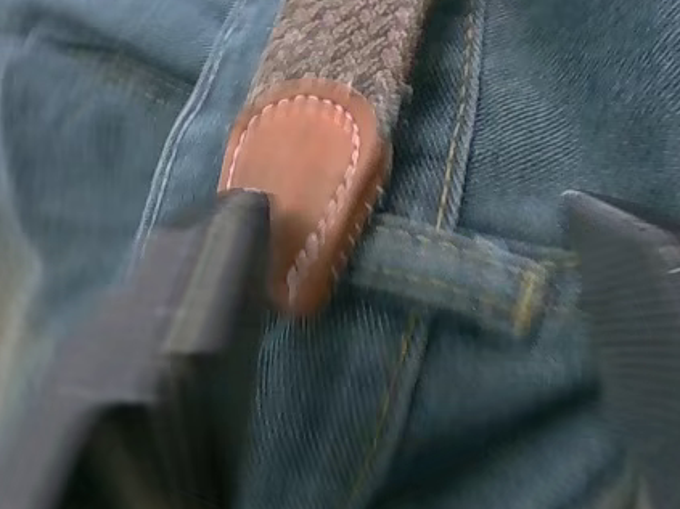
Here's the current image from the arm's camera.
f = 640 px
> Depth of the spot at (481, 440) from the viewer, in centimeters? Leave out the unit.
9.2
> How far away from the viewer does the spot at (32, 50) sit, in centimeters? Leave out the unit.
13.4
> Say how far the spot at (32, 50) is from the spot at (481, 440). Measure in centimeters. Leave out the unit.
11.8
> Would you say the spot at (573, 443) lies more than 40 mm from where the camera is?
Yes
